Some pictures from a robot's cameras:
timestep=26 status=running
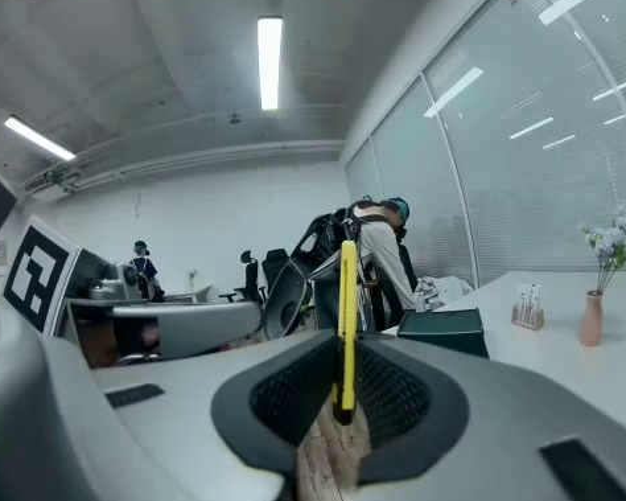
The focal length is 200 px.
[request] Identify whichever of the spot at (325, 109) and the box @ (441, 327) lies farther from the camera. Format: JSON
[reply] {"answer": "spot at (325, 109)"}
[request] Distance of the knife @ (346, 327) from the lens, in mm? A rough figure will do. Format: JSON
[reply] {"answer_mm": 110}
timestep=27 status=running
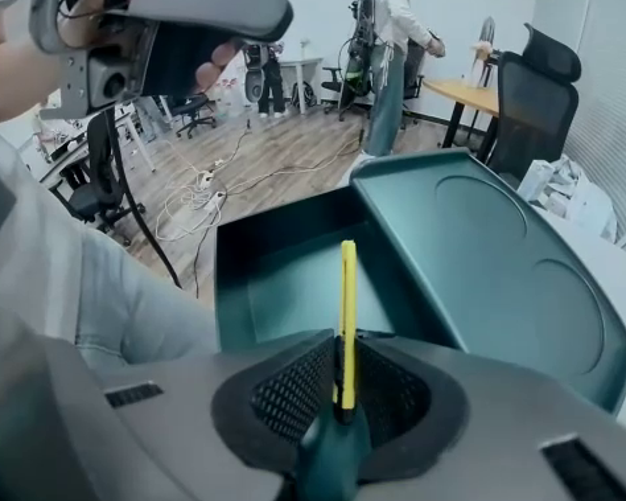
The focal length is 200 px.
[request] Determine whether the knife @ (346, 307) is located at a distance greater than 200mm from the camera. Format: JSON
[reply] {"answer": false}
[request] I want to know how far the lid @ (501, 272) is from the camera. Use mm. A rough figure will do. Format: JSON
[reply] {"answer_mm": 95}
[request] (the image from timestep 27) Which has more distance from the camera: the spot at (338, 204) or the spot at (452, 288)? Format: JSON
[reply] {"answer": "spot at (338, 204)"}
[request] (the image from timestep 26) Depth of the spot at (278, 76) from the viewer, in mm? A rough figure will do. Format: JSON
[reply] {"answer_mm": 1643}
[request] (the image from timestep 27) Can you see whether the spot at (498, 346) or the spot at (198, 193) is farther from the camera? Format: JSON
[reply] {"answer": "spot at (198, 193)"}
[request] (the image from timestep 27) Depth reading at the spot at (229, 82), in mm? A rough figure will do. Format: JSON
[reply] {"answer_mm": 2779}
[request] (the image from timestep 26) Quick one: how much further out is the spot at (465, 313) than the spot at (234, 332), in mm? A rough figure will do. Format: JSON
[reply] {"answer_mm": 380}
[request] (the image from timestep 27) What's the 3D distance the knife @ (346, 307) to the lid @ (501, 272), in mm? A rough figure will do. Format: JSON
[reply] {"answer_mm": 103}
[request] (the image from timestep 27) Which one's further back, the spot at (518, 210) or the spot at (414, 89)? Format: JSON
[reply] {"answer": "spot at (414, 89)"}
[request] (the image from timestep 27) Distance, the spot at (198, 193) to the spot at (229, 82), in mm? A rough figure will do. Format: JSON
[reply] {"answer_mm": 2730}
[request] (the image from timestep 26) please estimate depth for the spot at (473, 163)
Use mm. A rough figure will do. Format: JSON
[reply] {"answer_mm": 996}
